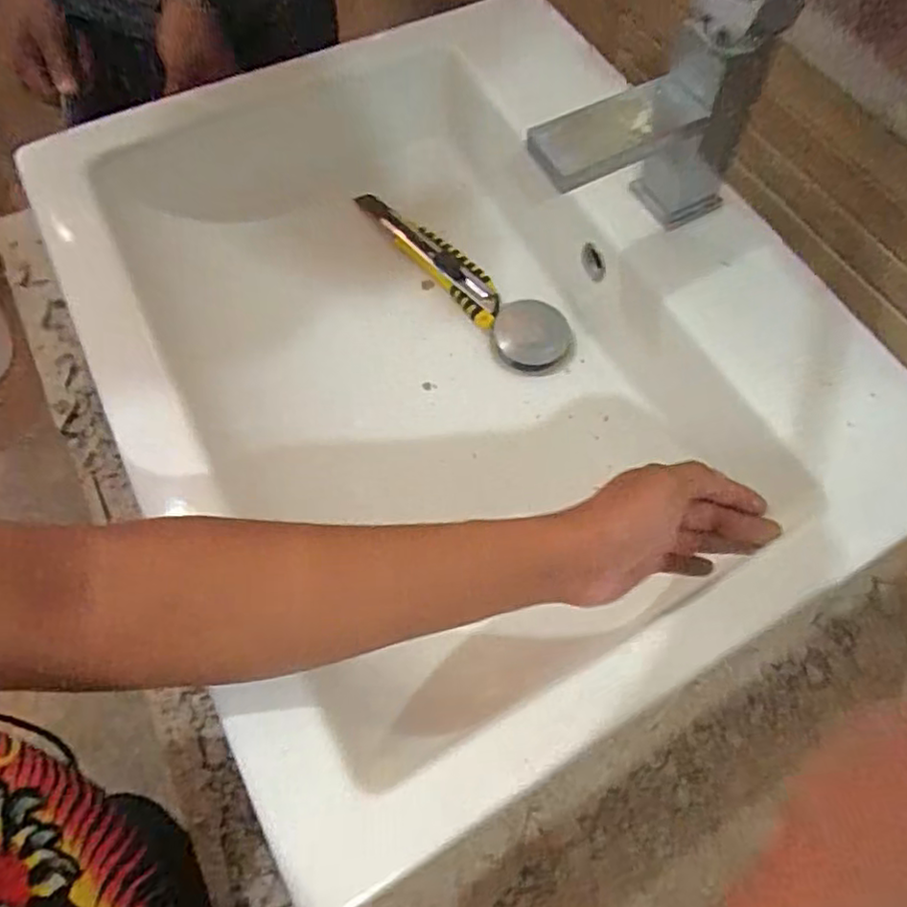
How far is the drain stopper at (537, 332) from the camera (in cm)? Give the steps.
Edges: (490, 336), (574, 336)
Actual size parallel to the image plane ≈ 7.2 cm
Size in the image = 574 - 490 = 84 px
Focal length ≈ 660 px
Distance = focal length × actual size / size in the image = 660 × 7.2 / 84 = 56.6 cm
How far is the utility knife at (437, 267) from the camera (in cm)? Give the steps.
Edges: (361, 194), (493, 326)
Actual size parallel to the image plane ≈ 16.5 cm
Size in the image = √((493 - 361)² + (326 - 194)²) = 187 px
Distance = focal length × actual size / size in the image = 660 × 16.5 / 187 = 58.2 cm
